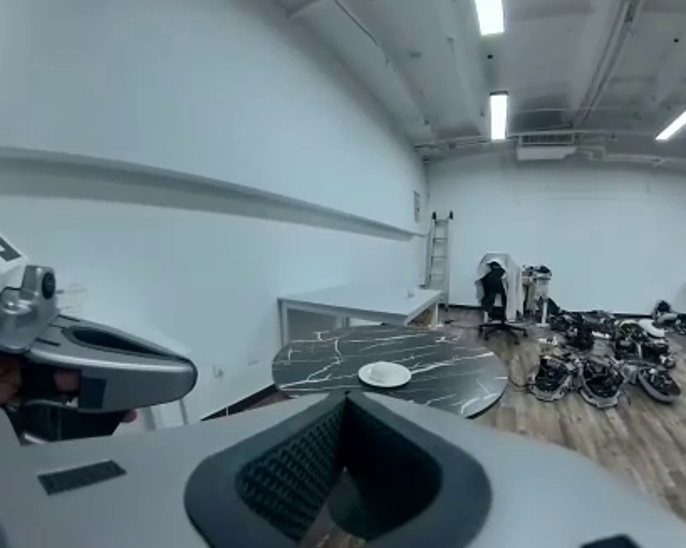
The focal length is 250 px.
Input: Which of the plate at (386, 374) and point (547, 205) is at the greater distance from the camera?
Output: In this photo, of the plate at (386, 374) and point (547, 205), the more distant one is point (547, 205).
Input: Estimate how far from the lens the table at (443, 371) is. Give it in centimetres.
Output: Seen from the camera, the table at (443, 371) lies at a depth of 74.0 centimetres.
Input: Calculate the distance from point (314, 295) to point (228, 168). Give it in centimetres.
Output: The direct distance between point (314, 295) and point (228, 168) works out to 109.6 centimetres.
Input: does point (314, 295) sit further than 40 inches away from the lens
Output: yes
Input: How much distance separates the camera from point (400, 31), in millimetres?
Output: The camera is separated from point (400, 31) by 1917 millimetres.
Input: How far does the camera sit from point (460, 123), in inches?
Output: The distance from the camera to point (460, 123) is 141.9 inches.
